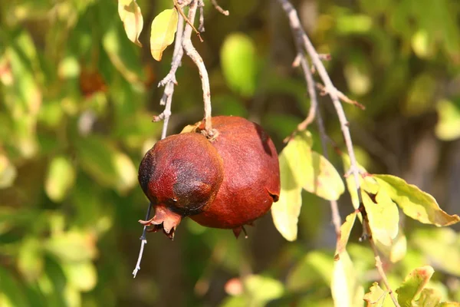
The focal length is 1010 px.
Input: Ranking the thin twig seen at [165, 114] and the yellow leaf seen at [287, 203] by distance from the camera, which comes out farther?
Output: the yellow leaf
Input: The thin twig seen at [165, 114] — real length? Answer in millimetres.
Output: 164 mm
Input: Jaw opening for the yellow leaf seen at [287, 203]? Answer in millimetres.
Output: 21 mm
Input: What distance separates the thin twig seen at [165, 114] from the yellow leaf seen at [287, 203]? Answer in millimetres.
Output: 164 mm
